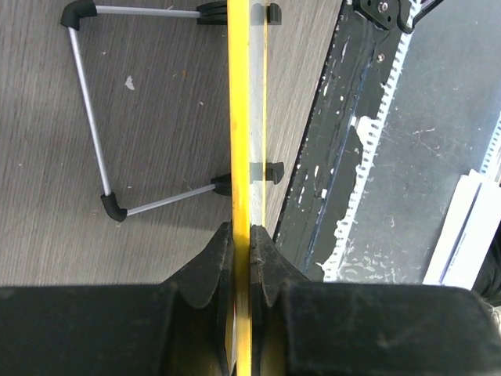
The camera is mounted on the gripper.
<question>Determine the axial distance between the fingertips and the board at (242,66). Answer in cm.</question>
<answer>Approx. 0.7 cm.</answer>
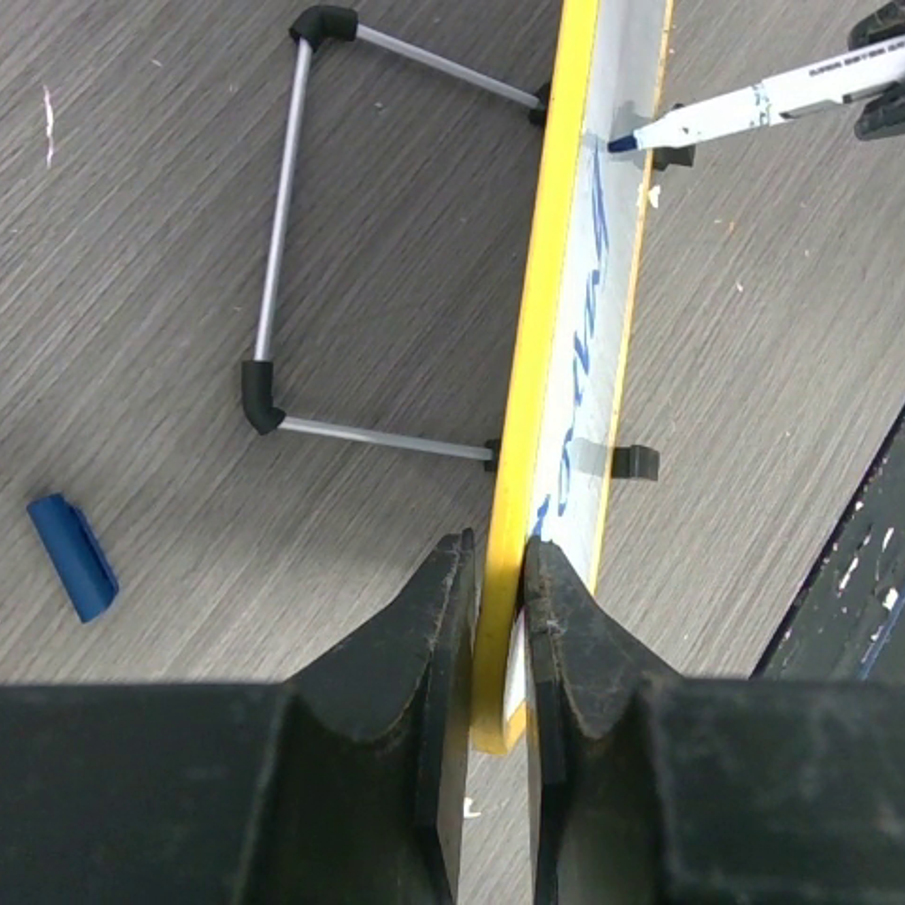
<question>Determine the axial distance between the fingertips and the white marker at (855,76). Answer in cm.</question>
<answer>Approx. 8.8 cm.</answer>
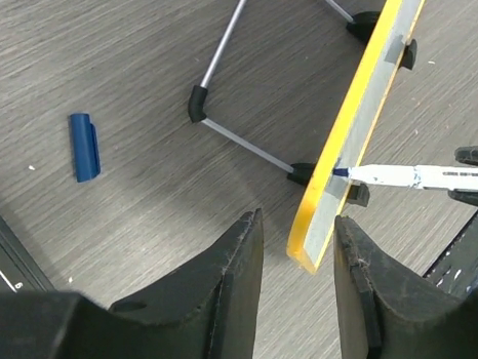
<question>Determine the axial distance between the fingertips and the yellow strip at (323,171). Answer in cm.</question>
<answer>Approx. 2.1 cm.</answer>
